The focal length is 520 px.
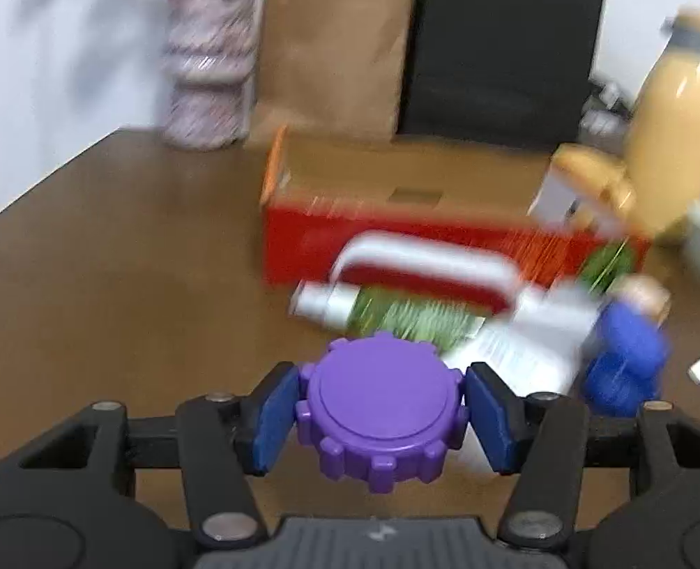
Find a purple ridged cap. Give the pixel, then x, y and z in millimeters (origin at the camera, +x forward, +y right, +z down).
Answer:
(380, 413), at (140, 8, 35)

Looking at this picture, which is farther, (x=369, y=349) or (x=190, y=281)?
(x=190, y=281)

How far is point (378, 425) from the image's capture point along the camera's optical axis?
0.137 metres

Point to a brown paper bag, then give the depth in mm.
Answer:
(331, 54), 666 mm

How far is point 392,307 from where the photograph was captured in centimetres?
33.7

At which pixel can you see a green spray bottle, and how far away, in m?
[387, 312], 0.336 m

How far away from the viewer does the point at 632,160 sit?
615 mm

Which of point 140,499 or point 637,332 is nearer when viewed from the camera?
point 140,499

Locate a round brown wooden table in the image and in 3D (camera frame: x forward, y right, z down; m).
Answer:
(59, 284), at (0.357, -0.224, 0.003)

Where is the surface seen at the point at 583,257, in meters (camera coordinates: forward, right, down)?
(0.402, 0.193, -0.020)

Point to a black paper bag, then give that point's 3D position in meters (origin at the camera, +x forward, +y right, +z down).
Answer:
(502, 54), at (0.625, 0.201, -0.306)

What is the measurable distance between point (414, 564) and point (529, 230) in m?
0.360

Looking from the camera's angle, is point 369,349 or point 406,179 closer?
point 369,349

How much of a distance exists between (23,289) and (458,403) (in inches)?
13.57

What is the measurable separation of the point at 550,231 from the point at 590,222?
0.470 feet

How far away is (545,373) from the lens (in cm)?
26.5

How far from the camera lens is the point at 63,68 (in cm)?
72.4

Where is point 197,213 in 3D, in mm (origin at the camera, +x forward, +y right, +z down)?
(496, -151, -68)

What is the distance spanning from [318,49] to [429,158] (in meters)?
0.236

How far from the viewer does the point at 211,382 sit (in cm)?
29.6

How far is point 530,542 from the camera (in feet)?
0.193

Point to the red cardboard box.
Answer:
(408,214)

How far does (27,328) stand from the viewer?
0.307 metres
